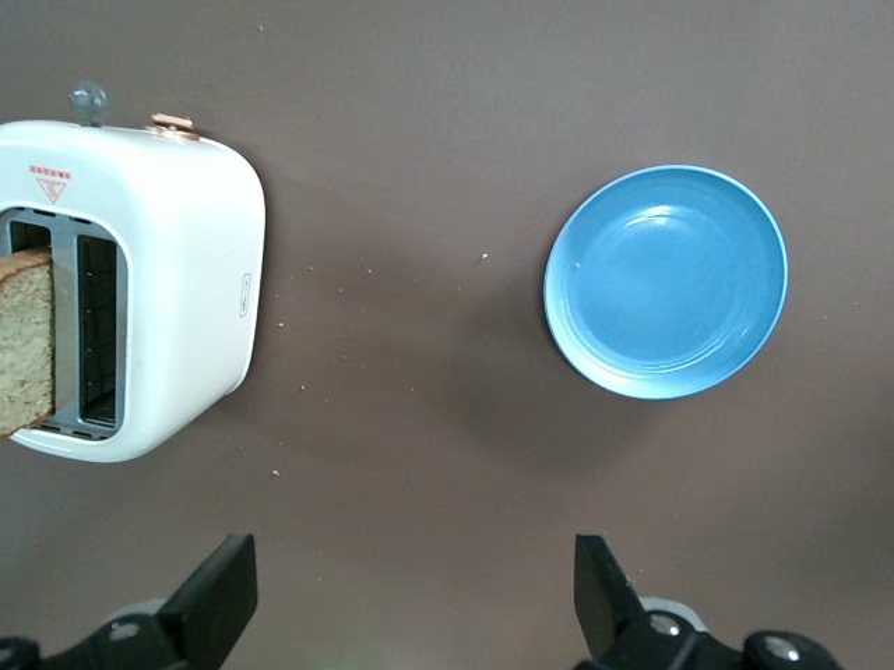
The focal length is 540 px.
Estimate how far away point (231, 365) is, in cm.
46.1
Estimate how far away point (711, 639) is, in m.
0.107
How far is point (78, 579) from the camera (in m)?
0.609
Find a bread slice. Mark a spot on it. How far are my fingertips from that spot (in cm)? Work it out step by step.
Where the fingertips would meet: pixel (418, 545), depth ≈ 16.4 cm
Bread slice: pixel (25, 341), depth ≈ 32.9 cm
Forward = object depth - fingertip depth = 32.9 - 16.4 = 16.5 cm
Right of the fingertips ≈ -25.1 cm
Down from the fingertips ≈ -6.2 cm
Distance = √(forward² + right² + down²) = √(16.5² + (-25.1)² + (-6.2)²) = 30.7 cm
